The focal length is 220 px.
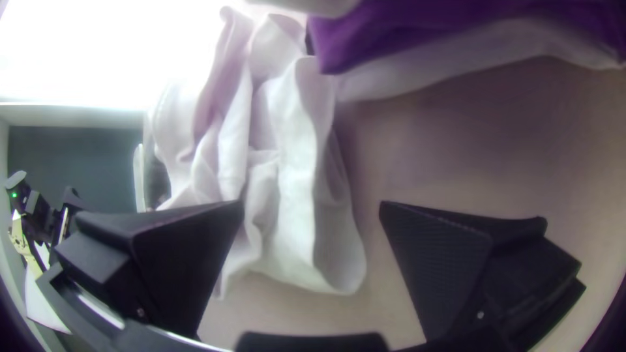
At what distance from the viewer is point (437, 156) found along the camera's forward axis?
0.336 feet

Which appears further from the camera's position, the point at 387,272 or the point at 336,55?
the point at 387,272

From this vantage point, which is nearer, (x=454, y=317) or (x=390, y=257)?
(x=454, y=317)

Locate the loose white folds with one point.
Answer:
(293,195)

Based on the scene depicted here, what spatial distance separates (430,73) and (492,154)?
0.050 metres

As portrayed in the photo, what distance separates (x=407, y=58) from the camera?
0.082 metres

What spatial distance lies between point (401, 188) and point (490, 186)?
1.97 inches

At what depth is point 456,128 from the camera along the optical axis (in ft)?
0.315

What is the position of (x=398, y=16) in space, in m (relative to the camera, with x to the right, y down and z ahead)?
(0.025, -0.039, 0.055)

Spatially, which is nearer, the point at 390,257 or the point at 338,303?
the point at 390,257

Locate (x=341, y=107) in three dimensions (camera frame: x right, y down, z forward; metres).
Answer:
(0.017, -0.026, 0.139)

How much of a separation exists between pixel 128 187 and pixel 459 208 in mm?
1699

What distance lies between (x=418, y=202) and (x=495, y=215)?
0.045 metres

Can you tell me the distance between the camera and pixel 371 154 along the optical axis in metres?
0.127

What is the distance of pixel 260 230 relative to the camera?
0.100 metres

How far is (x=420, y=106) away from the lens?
10.8cm

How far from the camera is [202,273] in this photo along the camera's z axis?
6.4 cm

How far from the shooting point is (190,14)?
376 mm
